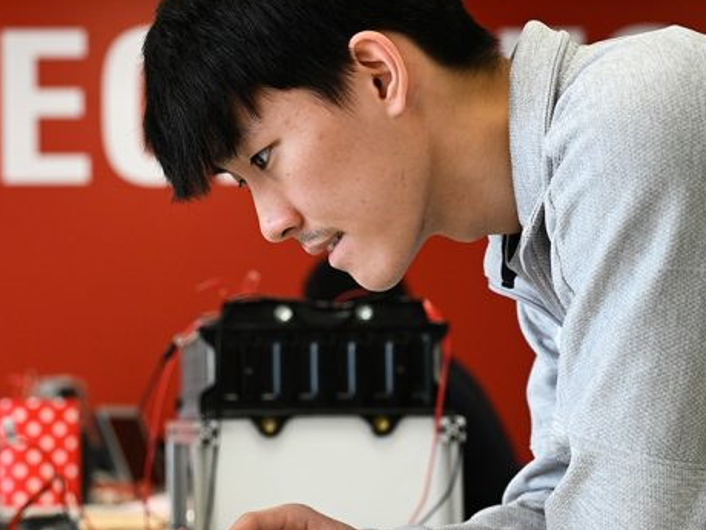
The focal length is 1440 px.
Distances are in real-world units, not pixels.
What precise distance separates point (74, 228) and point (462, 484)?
2882mm

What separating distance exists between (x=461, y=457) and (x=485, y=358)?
2759mm

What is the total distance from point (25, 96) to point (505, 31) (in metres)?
1.57

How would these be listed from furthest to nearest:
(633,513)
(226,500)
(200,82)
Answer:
1. (226,500)
2. (200,82)
3. (633,513)

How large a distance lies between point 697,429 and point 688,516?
0.06m

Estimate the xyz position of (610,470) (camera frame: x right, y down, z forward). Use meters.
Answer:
(0.17, 0.14, 0.97)

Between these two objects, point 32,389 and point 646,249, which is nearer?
point 646,249

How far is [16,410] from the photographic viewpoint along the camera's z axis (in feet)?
8.55

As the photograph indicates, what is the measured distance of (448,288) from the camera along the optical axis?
4.73m

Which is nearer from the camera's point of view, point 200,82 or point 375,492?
point 200,82

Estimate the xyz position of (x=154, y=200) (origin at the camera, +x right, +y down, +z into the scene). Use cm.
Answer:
(-64, -21, 464)

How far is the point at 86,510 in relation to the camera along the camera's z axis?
2.92 m

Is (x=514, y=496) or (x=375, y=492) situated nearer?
(x=514, y=496)

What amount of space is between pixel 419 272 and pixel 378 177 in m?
3.52

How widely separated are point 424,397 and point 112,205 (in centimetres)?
286

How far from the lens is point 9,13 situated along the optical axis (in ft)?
15.1

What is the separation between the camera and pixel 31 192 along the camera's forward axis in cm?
459

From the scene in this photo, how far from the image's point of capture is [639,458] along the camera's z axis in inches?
37.7

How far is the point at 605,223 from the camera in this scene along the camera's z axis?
3.24ft

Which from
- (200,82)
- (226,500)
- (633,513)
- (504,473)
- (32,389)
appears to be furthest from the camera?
(32,389)

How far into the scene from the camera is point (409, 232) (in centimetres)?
122

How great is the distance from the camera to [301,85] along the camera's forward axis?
3.72 ft

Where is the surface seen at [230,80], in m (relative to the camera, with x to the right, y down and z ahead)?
(-0.10, -0.14, 1.13)
